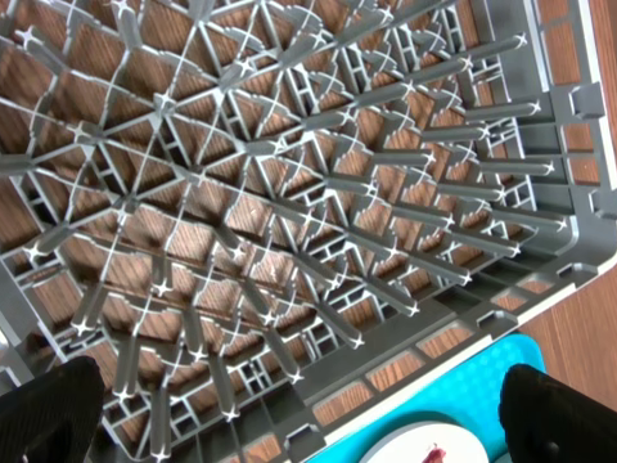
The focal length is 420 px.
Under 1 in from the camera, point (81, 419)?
no
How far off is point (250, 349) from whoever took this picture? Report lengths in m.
The camera is 0.380 m from point (250, 349).
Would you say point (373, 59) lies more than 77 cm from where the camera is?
no
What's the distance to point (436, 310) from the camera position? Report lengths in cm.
I'd estimate 40.1 cm.
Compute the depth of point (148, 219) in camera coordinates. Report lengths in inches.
I'd estimate 13.0 in.
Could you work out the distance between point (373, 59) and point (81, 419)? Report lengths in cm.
Straight line: 34.7 cm.
